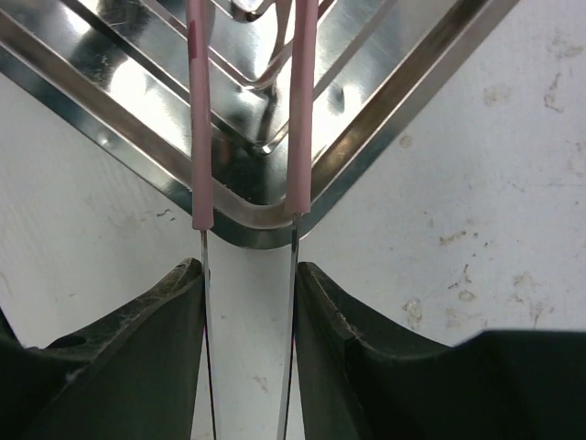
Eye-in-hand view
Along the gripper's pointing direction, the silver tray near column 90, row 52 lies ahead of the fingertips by 98 mm.
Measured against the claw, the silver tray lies left.
